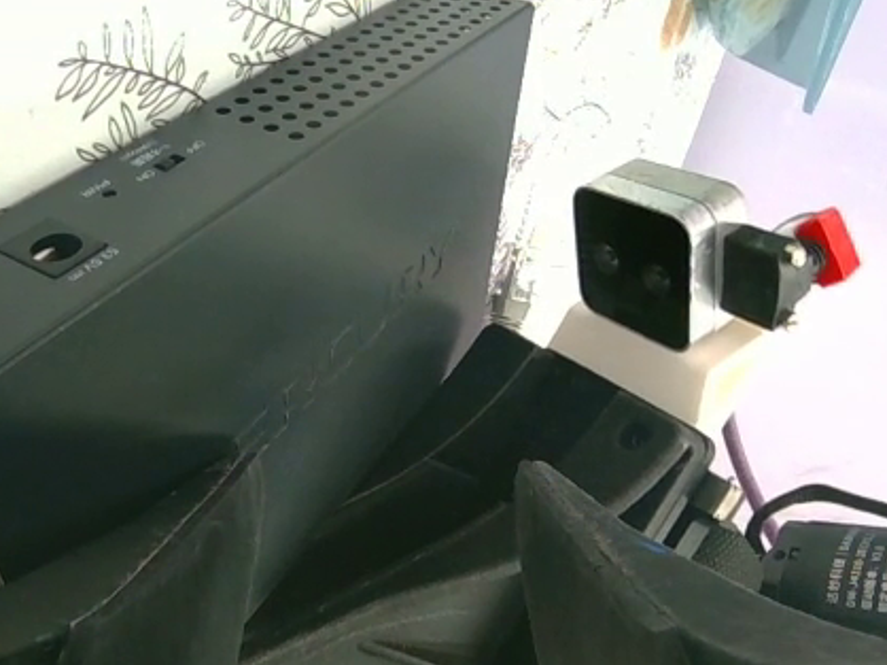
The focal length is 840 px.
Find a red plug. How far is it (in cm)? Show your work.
Pixel: (822, 230)
Opposite edges: (815, 216), (843, 278)
Size in pixels = sqrt((843 - 815)**2 + (278 - 216)**2) = 68 px
True size ~ 1.7 cm
Distance from the camera = focal length * true size / size in pixels = 840 * 1.7 / 68 = 21.0 cm
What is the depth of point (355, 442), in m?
0.199
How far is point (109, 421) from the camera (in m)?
0.113
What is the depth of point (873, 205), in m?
0.655
